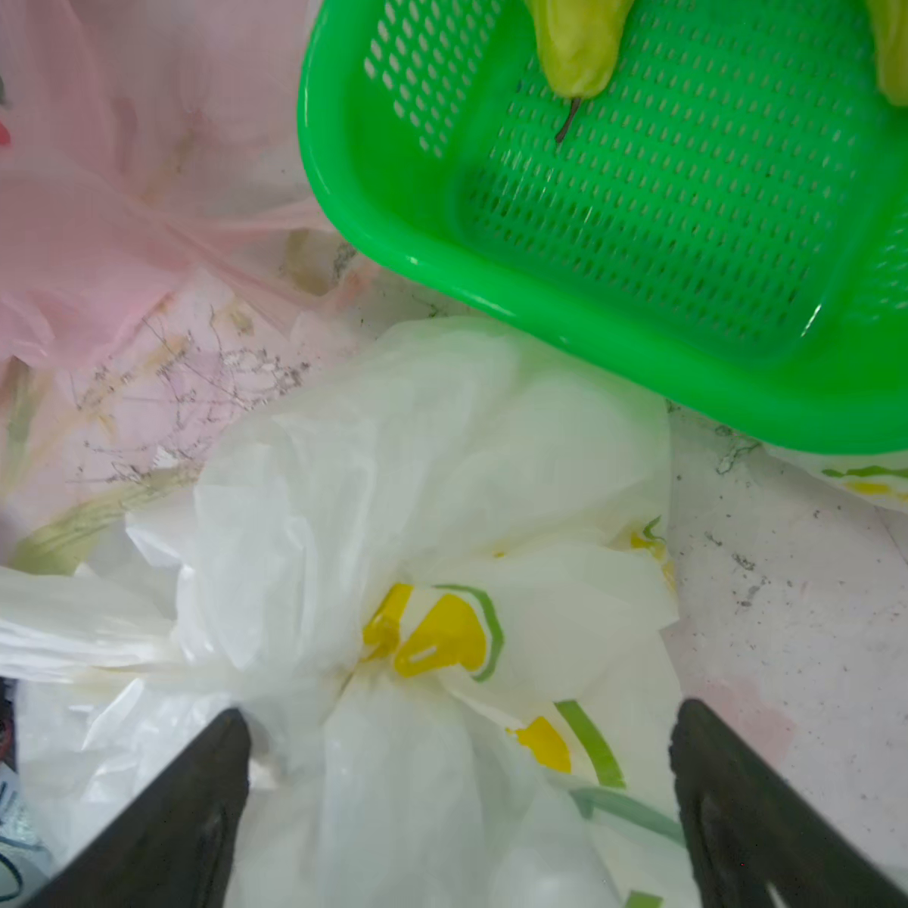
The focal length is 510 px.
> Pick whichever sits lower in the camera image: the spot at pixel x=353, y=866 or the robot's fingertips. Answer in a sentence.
The spot at pixel x=353, y=866 is lower in the camera image.
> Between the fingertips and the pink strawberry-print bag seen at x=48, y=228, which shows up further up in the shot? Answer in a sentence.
The pink strawberry-print bag seen at x=48, y=228 is further up in the shot.
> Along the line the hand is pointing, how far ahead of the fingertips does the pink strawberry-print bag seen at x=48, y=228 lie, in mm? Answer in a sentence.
The fingertips would draw even with the pink strawberry-print bag seen at x=48, y=228 after a forward move of 204 mm.
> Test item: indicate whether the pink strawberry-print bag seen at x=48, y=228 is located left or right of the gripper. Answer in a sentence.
Relative to my fingers, the pink strawberry-print bag seen at x=48, y=228 is on my left.
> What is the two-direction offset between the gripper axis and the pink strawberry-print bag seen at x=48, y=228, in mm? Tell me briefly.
It's 203 mm left and 65 mm up.
